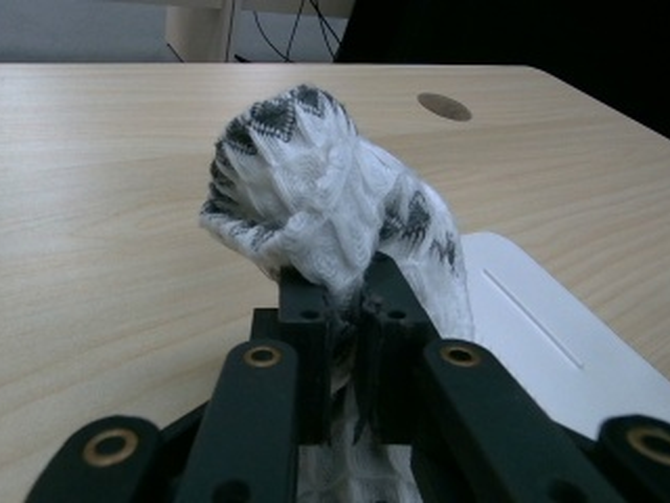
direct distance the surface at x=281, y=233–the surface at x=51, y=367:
10.3 centimetres
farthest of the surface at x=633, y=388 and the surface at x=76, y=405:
The surface at x=633, y=388
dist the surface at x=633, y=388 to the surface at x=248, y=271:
16.2 centimetres
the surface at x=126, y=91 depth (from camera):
27.5 centimetres
